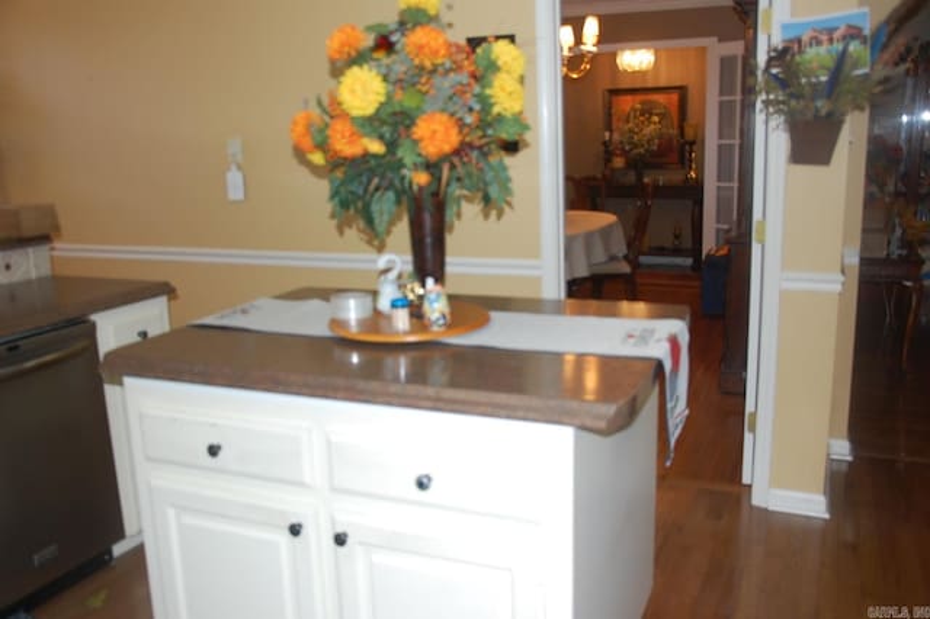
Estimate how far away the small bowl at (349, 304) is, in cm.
199.2
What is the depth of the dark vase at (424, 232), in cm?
193.2
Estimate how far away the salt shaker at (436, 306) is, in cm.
190.4
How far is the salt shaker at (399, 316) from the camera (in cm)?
189.8
